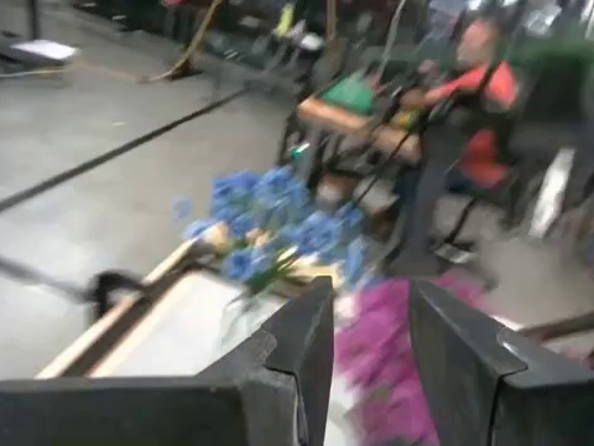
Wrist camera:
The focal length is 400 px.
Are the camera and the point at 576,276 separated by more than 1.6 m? yes
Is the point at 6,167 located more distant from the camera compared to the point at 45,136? no
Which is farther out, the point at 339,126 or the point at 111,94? point at 111,94
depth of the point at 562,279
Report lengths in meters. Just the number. 2.81
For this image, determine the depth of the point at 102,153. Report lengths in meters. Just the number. 2.95
